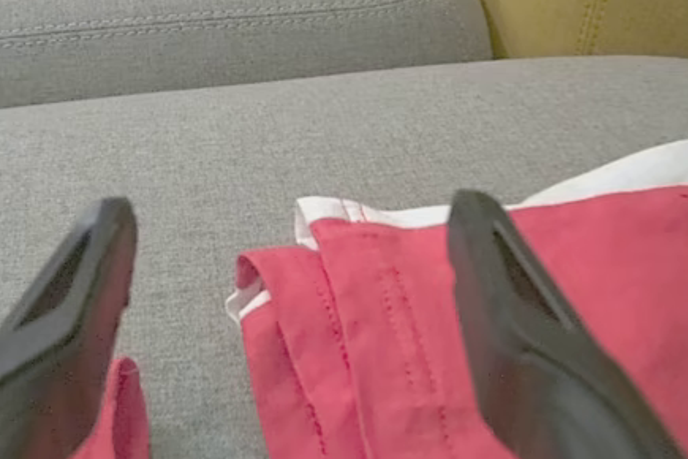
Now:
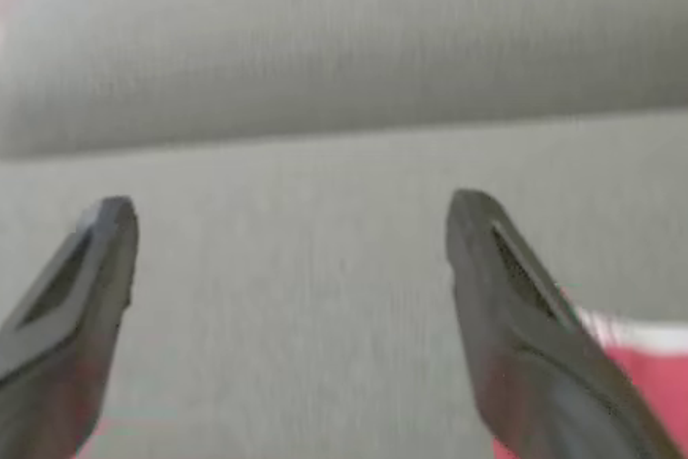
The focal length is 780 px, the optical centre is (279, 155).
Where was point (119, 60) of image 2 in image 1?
out of view
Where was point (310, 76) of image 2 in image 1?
[33, 55]
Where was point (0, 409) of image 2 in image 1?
on the gripper
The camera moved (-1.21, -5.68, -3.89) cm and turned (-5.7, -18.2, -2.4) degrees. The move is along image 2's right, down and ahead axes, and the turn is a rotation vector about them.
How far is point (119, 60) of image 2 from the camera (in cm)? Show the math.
In image 1: out of view, so can't triangulate
Depth by eye: about 54.5 cm
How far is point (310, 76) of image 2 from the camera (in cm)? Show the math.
In image 1: (33, 55)
Lens distortion: small
Without the rotation = (33, 55) rotated by (5.7, 18.2, 2.4) degrees = (292, -24)
Shift in y = -24 - 76 = -100 px
Pixels from centre = -24 - 155 = -179 px
Depth = (focal length * move down - pixels from centre * move ahead) / shift = (780 * (-5.68) - (-179) * (-3.89)) / (-100) = (-4430.4 - 696.31) / (-100) = -5126.71 / (-100) = 51.3 cm
